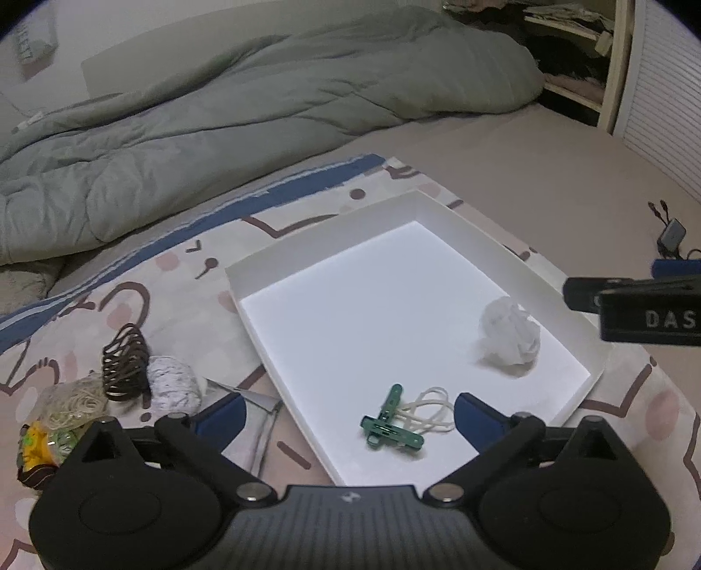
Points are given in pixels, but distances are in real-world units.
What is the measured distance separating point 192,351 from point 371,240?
257mm

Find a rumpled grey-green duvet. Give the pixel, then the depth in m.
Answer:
(263, 88), 0.551 m

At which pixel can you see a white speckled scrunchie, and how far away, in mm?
(173, 386), 264 mm

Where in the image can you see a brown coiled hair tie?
(125,362)

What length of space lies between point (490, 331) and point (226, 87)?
2.368ft

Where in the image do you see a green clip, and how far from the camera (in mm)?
(388, 428), 242 mm

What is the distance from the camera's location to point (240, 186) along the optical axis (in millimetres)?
572

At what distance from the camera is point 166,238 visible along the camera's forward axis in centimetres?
45.6

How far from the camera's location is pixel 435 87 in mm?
659

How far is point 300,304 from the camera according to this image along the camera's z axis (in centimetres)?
35.7

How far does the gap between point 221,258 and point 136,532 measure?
403 millimetres

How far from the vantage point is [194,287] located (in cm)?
37.6

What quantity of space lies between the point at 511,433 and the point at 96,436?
0.402 ft

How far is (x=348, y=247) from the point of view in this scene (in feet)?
1.33

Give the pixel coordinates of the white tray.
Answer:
[324,237]

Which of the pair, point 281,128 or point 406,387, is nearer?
point 406,387

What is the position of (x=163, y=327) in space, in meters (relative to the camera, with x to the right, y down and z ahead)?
(-0.221, 0.009, 0.343)

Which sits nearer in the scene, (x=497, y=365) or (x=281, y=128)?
(x=497, y=365)

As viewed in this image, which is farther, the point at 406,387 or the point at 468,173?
the point at 468,173

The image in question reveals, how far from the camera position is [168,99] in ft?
1.97

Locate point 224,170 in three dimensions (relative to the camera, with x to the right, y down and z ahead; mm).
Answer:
(-234, -277, 532)

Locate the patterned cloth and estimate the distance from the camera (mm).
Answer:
(184, 272), 386 mm

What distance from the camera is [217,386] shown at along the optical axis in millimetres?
285
